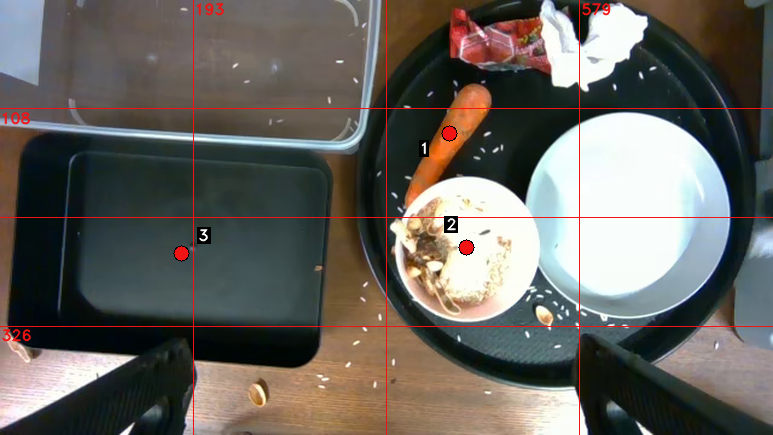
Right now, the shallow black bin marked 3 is 0.345m from the gripper tips.
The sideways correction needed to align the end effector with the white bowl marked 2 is 0.070m to the right.
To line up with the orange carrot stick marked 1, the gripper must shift right.
